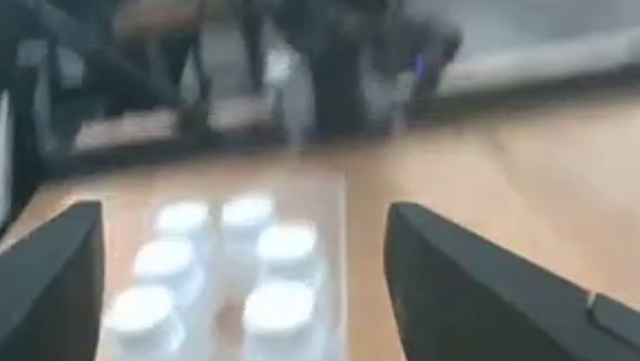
Let me know the depth of the point at (328, 149). Roughly is fine. Answer: That's 76 cm.
Depth estimate for the point at (176, 224), please. Roughly is fine. Answer: 47 cm, roughly.
I wonder if the point at (406, 60) is further away from the camera than the point at (550, 295). Answer: Yes
Estimate depth: the point at (133, 176). Roughly is fine. Answer: It's 77 cm away.
What's the 3D distance the point at (176, 224) to the point at (406, 60)? Roughly is fine. Answer: Somewhere around 27 cm.
What distance separates the point at (494, 193) from the camera? Roughly is fine. Answer: About 61 cm.
Give me the range from the camera to the point at (160, 160). Roughly is fine. Answer: About 80 cm from the camera.
